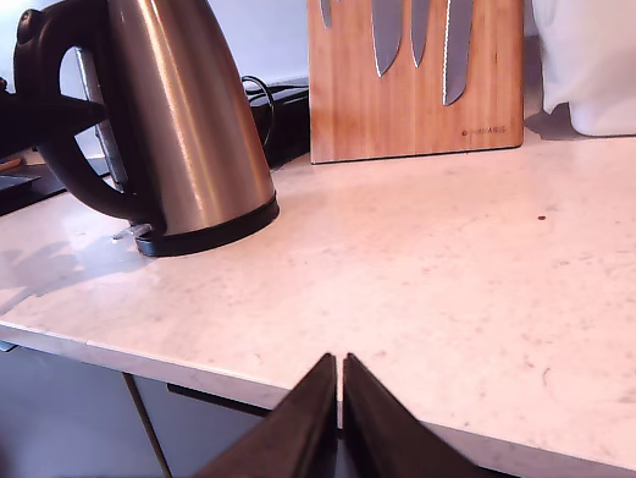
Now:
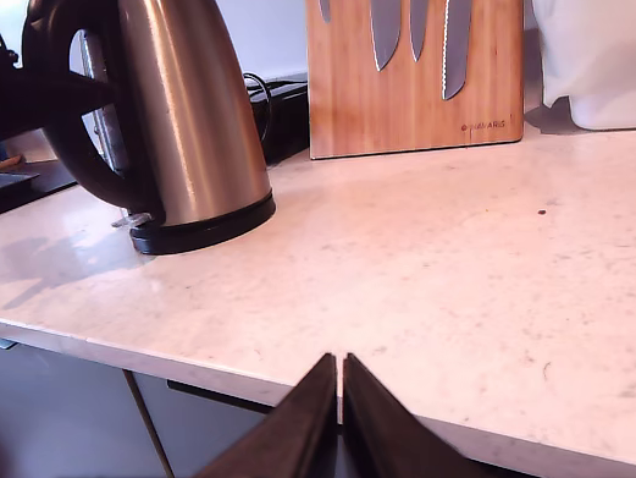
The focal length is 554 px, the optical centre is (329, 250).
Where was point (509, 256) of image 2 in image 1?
[509, 261]
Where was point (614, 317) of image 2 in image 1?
[614, 323]
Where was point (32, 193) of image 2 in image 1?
[32, 196]
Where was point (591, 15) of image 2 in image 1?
[591, 22]
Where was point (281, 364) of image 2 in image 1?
[281, 368]
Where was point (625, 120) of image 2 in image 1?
[625, 127]
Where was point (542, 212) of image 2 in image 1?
[542, 217]
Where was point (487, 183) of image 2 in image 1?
[487, 189]
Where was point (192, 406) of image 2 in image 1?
[192, 409]
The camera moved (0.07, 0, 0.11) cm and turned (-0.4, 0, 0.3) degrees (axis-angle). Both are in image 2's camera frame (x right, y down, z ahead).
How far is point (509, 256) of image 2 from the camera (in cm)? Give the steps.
In image 1: (509, 261)
Lens distortion: small
Corrected for the turn = (509, 261) rotated by (0.4, 0, -0.3) degrees = (509, 256)
Shift in x = 509 - 509 = 0 px, too small to triangulate
Depth ≈ 36.8 cm
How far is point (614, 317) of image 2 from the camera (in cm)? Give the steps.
In image 1: (614, 323)
Lens distortion: small
Corrected for the turn = (614, 323) rotated by (0.4, 0, -0.3) degrees = (614, 318)
Shift in y = 318 - 317 = 1 px, too small to triangulate
Depth ≈ 28.0 cm
